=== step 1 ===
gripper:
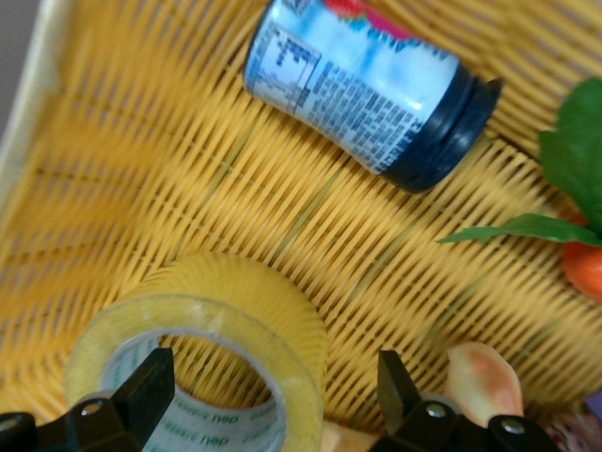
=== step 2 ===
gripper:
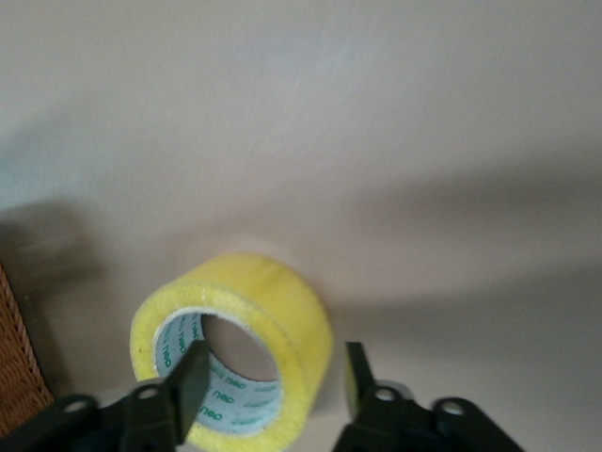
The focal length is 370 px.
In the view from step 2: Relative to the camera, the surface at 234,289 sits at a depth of 183 mm.
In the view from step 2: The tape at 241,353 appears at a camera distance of 244 mm.
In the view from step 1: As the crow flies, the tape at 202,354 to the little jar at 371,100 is 161 mm.
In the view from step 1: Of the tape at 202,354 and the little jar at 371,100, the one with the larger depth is the tape.
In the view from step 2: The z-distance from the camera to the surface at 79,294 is 293 mm.
